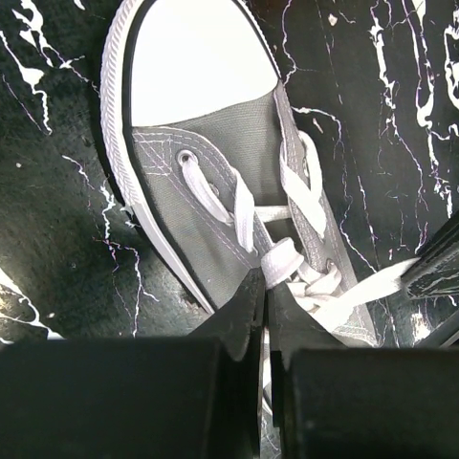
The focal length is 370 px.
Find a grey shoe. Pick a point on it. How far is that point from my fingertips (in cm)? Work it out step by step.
Where the fingertips would meet: at (269, 281), depth ≈ 14.9 cm
Grey shoe: at (218, 172), depth ≈ 15.7 cm
Forward = object depth − fingertip depth = 15.7 − 14.9 = 0.8 cm
Right of the fingertips ≈ -2.1 cm
Down from the fingertips ≈ -4.5 cm
Distance = √(forward² + right² + down²) = √(0.8² + (-2.1)² + (-4.5)²) = 5.0 cm
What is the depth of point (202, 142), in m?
0.155
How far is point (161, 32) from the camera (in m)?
0.144
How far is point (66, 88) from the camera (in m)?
0.166
